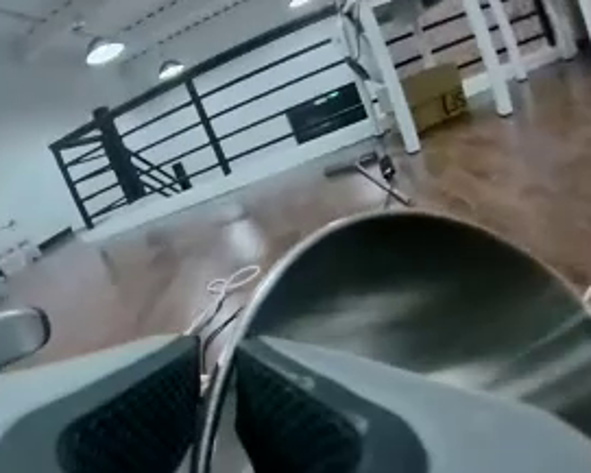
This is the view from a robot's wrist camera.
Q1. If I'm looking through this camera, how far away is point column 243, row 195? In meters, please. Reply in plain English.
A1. The depth at point column 243, row 195 is 2.05 m.

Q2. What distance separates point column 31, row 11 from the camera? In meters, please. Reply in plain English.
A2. From the lens, point column 31, row 11 is about 2.49 m away.

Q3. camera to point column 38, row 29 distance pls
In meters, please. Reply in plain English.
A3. Point column 38, row 29 is at a depth of 2.85 m.

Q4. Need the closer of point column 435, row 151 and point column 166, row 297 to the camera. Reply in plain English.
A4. Between point column 435, row 151 and point column 166, row 297, the one that comes first in depth is point column 166, row 297.

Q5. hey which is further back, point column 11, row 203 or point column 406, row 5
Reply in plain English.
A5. As for point column 11, row 203 and point column 406, row 5, the farther away is point column 11, row 203.

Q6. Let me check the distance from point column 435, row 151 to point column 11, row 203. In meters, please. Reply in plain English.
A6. Point column 11, row 203 lies at a distance from point column 435, row 151 of about 3.93 m.

